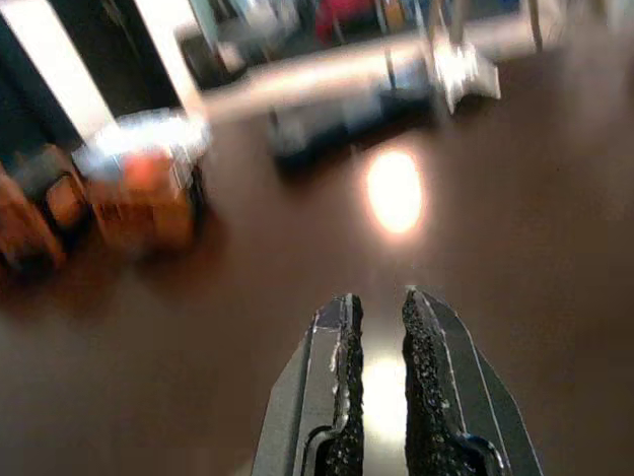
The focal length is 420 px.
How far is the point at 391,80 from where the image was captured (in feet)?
1.616

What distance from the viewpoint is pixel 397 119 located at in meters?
0.429

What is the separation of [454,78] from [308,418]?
45.9 cm

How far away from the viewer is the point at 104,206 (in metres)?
0.369

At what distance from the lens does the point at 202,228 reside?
360mm

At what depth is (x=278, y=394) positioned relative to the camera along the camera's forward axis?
7.5 centimetres

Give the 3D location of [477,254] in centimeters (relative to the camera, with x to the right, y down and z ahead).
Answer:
(9.7, 1.0, 25.0)

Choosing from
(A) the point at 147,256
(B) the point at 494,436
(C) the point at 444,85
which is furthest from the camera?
(C) the point at 444,85

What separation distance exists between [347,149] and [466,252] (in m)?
0.191

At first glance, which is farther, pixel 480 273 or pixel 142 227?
pixel 142 227

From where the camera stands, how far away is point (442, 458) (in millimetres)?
64

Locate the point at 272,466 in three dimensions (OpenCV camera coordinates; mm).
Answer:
(-7, 35, 63)

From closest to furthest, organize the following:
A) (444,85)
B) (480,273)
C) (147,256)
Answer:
(480,273) → (147,256) → (444,85)

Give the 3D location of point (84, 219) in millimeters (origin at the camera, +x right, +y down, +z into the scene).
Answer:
(-242, -19, 430)

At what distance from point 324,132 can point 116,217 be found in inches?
8.60

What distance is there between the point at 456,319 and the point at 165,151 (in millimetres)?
338

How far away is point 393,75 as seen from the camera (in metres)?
0.504

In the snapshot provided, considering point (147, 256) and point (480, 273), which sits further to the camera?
point (147, 256)

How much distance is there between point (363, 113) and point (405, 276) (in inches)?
9.73

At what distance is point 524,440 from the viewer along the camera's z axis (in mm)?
63

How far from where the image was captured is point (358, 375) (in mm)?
83

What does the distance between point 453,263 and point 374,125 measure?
22.7 cm

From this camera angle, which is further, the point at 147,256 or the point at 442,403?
the point at 147,256
